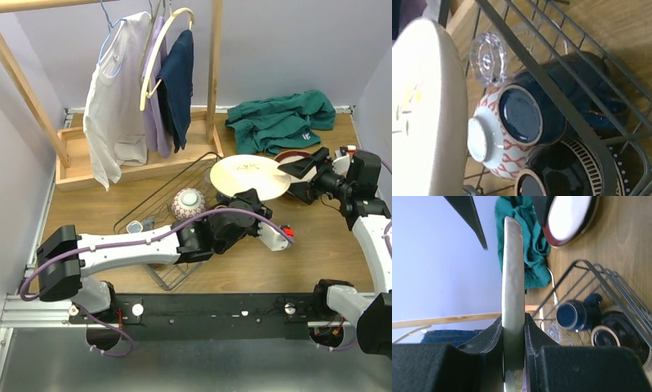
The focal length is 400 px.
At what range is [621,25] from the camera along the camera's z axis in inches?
14.02

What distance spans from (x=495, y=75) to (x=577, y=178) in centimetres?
11.3

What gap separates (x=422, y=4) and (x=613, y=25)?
0.780 feet

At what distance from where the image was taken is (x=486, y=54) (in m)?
0.360

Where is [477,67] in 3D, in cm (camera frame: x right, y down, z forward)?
(-4.2, -2.8, 37.4)

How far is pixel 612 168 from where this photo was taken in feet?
0.721

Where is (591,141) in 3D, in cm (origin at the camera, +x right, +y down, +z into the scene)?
(3.8, 2.4, 22.6)

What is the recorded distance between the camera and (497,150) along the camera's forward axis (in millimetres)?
411

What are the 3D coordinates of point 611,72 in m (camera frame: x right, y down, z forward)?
(0.076, -0.020, 0.368)

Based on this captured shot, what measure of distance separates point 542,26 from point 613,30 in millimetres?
103

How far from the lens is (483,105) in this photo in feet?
1.415

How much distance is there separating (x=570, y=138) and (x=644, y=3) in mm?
118

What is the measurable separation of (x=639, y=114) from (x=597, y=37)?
0.366 ft

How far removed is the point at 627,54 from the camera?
13.92 inches

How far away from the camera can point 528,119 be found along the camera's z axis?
0.995ft

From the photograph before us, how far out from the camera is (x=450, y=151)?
5.71 inches

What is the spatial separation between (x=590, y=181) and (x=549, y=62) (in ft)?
0.319

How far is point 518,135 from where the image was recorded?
318mm
